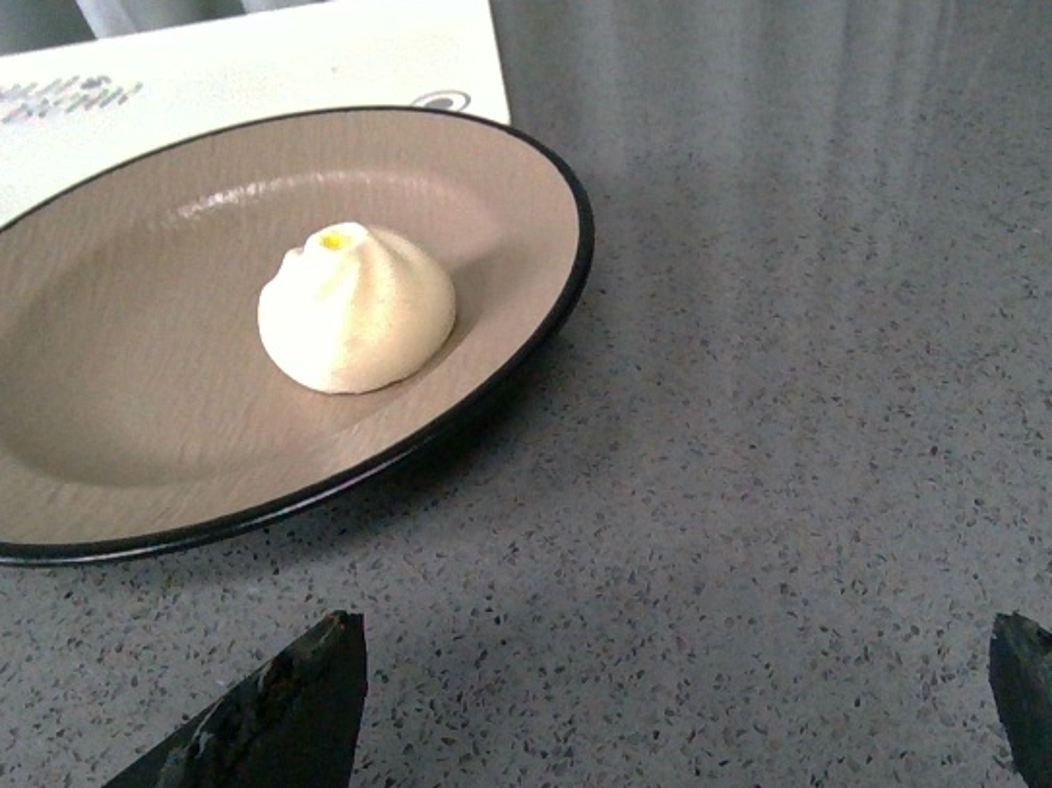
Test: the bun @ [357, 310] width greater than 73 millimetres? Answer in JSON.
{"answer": false}
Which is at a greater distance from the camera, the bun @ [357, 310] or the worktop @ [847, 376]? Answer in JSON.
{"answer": "worktop"}
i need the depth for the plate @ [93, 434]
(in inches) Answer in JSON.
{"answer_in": 9.1}
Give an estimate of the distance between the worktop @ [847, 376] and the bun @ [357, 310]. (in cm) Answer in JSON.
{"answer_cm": 15.2}
